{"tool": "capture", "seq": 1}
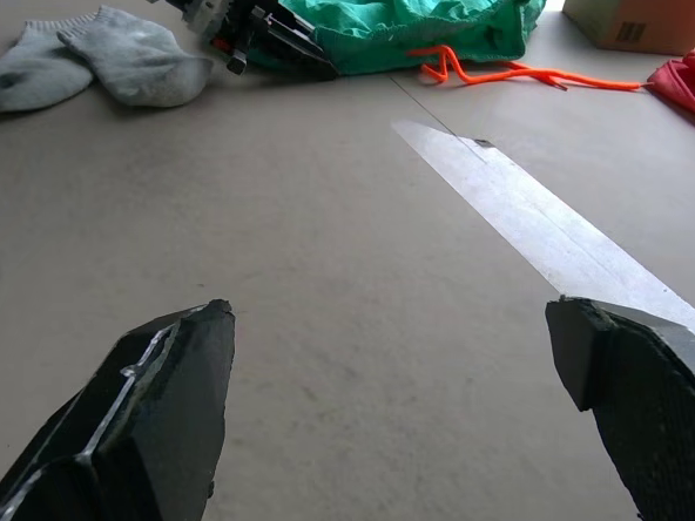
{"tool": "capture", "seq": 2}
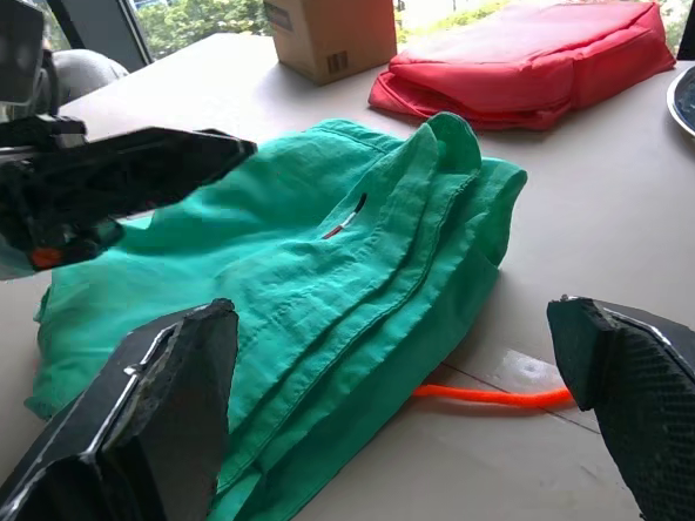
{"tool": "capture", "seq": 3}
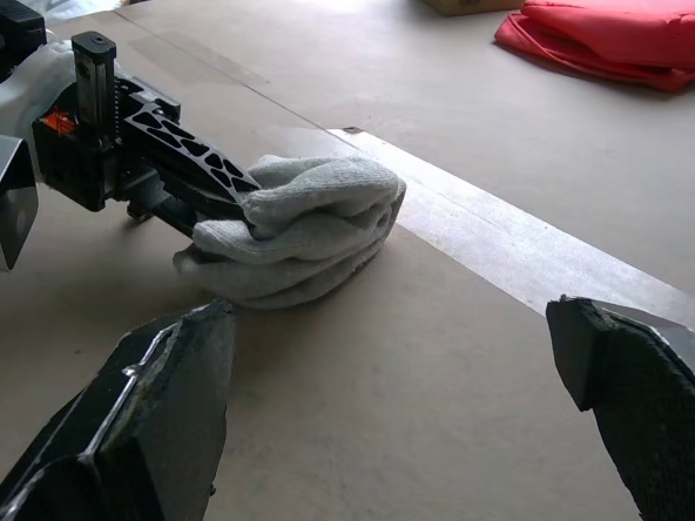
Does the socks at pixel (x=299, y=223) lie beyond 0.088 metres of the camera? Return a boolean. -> True
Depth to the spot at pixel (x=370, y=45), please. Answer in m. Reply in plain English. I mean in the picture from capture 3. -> 0.450 metres from the camera.
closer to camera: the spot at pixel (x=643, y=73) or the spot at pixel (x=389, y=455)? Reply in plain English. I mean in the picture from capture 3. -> The spot at pixel (x=389, y=455), it seems.
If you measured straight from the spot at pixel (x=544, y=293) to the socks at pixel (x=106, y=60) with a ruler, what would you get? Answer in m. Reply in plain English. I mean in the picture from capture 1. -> They're about 0.359 metres apart.
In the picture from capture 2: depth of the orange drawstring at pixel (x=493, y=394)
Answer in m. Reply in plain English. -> Close to 0.197 metres.
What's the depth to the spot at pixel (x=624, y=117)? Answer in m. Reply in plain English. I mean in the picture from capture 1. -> It's roughly 0.379 metres from the lens.
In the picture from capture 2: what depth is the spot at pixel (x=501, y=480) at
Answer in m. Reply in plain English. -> 0.173 metres or so.
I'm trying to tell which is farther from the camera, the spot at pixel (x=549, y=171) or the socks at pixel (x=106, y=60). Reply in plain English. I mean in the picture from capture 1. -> It's the socks at pixel (x=106, y=60).
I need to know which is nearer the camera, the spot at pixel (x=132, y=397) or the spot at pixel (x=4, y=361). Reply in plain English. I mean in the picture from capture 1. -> The spot at pixel (x=132, y=397) is closer.
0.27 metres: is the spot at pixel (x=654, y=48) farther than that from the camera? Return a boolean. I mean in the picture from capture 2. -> True
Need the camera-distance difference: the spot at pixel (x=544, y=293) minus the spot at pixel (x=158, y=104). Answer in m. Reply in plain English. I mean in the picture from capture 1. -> That's about -0.114 metres.
